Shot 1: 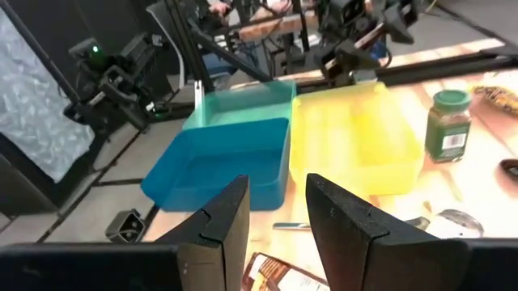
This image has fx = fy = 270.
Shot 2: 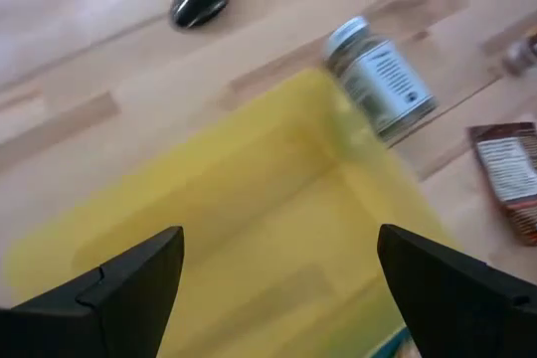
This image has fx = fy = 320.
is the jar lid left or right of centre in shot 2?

right

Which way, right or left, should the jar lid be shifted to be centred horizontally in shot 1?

left

